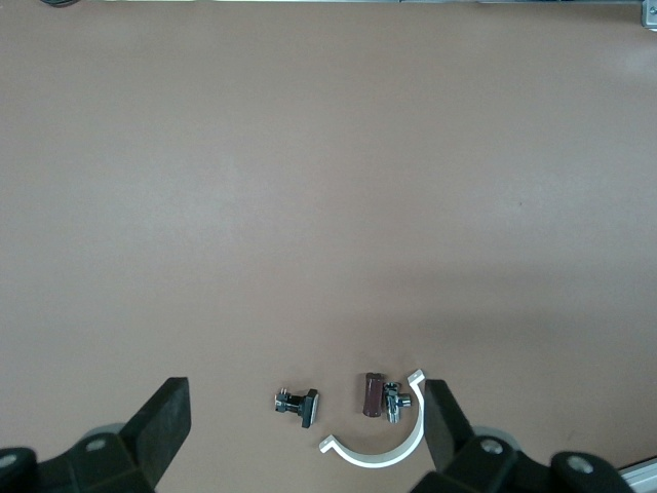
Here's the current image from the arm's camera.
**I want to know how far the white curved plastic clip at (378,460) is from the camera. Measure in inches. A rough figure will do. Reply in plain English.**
In this image, the depth of the white curved plastic clip at (378,460) is roughly 25 inches.

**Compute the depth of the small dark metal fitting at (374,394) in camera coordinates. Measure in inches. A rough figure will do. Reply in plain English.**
The small dark metal fitting at (374,394) is at a depth of 24 inches.

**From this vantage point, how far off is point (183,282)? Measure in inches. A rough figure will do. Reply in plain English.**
In camera coordinates, point (183,282) has a depth of 24 inches.

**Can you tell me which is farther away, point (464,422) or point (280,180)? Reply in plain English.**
Comparing point (280,180) and point (464,422), the more distant object is point (280,180).

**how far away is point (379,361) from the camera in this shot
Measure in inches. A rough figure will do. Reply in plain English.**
The z-distance from the camera to point (379,361) is 25 inches.

